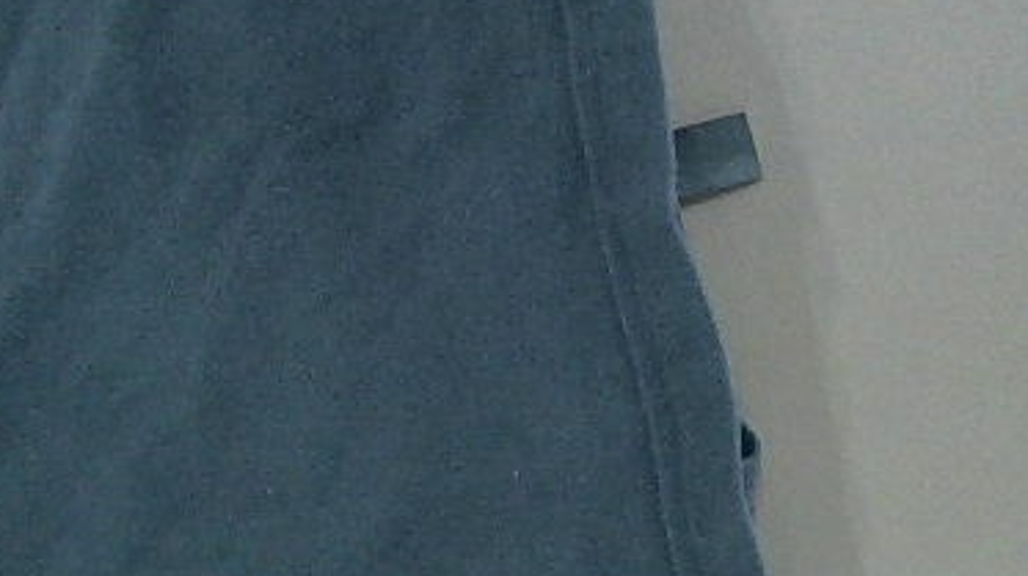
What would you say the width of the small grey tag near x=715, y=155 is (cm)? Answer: 1.8 cm
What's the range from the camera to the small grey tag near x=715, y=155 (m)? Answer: 0.298 m
